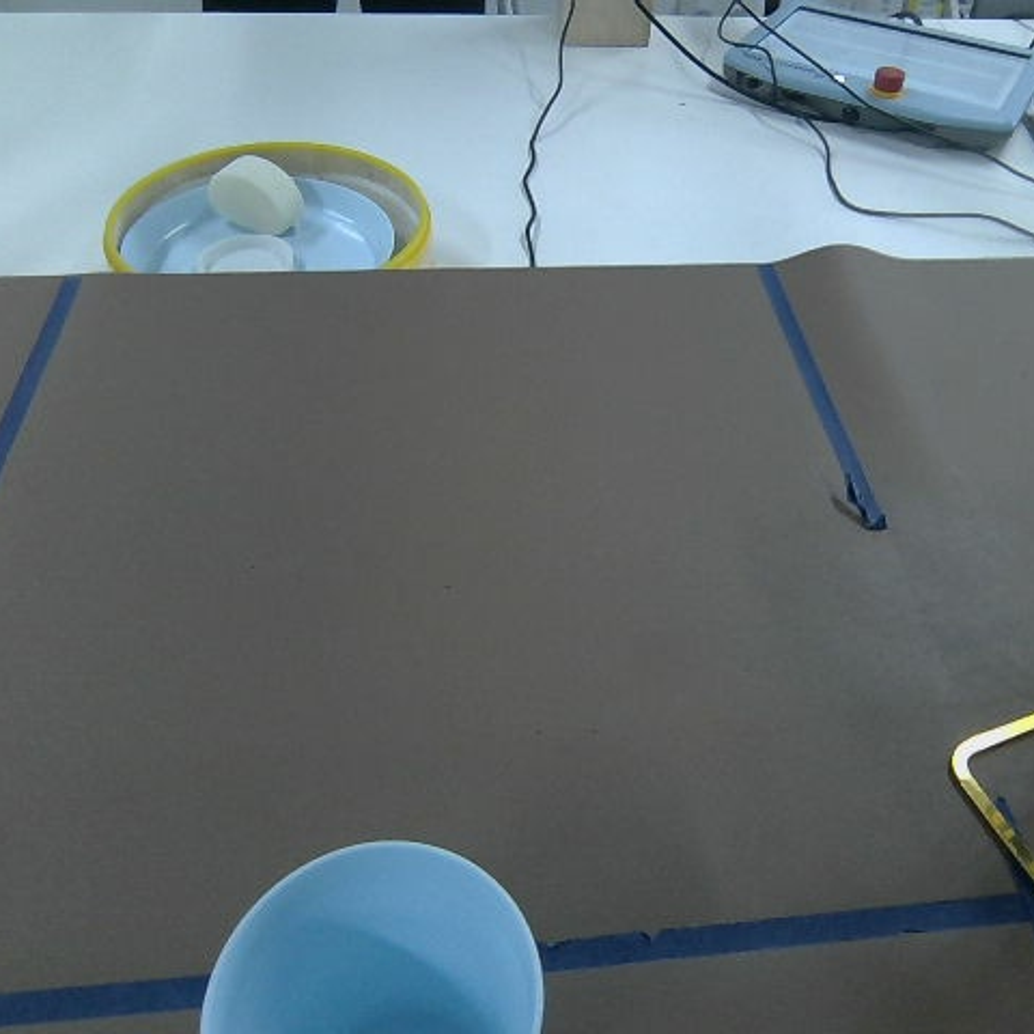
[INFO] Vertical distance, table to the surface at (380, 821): 0.000 m
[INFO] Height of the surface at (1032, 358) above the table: 0.017 m
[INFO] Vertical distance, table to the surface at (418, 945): 0.053 m
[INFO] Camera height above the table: 0.318 m
